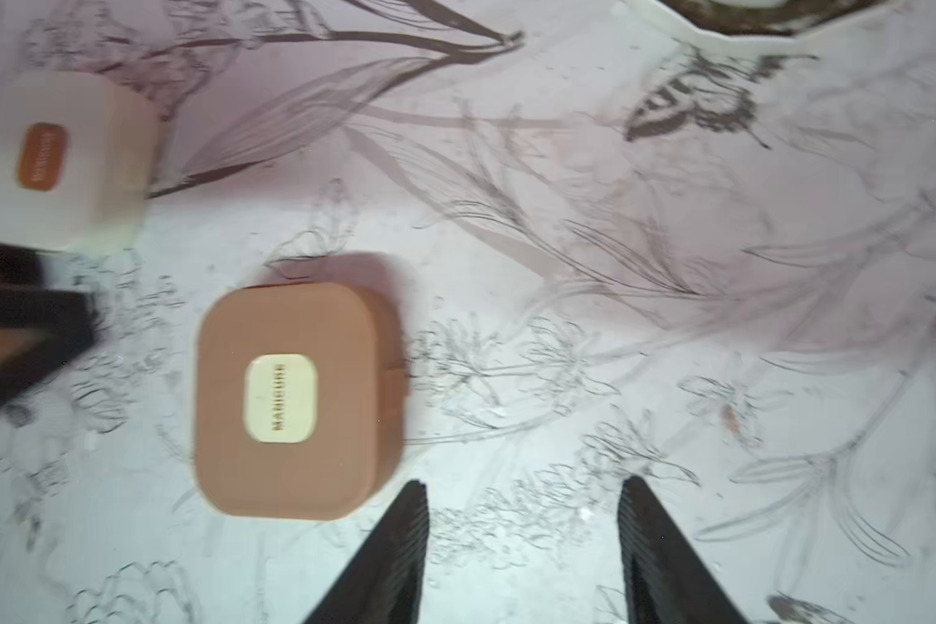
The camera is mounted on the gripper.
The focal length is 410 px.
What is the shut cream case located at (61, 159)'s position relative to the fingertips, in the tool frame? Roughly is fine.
Roughly 29 centimeters to the left, 3 centimeters up and 19 centimeters forward.

